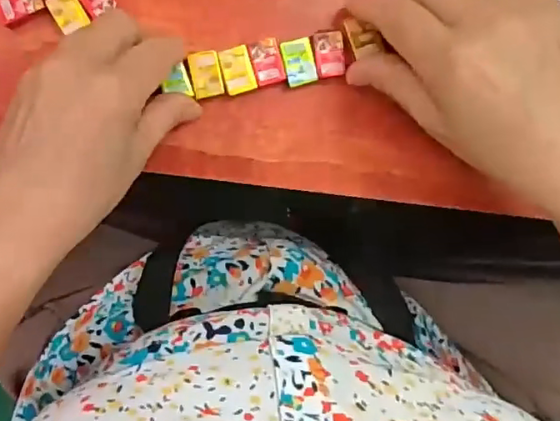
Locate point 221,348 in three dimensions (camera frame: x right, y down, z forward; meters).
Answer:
(-0.029, 0.063, 0.253)

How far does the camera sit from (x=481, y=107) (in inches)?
9.69

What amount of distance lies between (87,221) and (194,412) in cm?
9.1

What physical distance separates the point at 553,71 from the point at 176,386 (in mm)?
209

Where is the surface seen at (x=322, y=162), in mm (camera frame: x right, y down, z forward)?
(22, -29, 313)

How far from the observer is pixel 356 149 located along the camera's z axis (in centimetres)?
31.3

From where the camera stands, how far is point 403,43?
253 mm

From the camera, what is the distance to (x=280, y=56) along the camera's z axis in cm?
29.3

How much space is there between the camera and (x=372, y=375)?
0.25 m

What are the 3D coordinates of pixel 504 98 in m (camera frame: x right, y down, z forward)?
(0.092, -0.049, 0.241)

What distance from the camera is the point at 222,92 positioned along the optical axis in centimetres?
29.1

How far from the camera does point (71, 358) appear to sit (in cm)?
33.5

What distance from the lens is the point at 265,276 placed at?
1.142 feet

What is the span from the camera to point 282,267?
0.35 m
